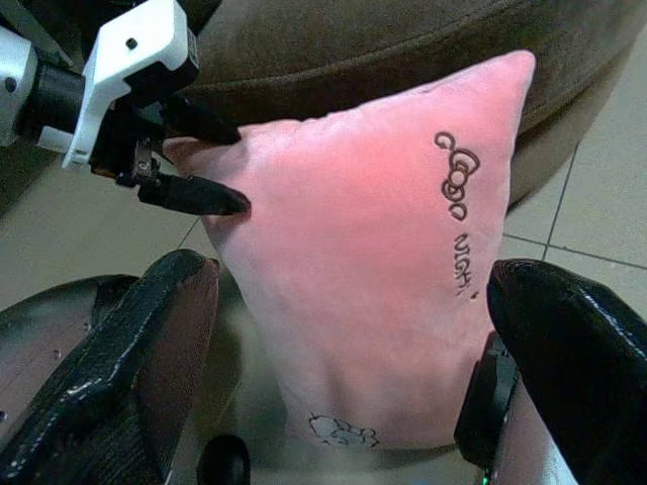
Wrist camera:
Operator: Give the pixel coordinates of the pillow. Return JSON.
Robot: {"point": [384, 273]}
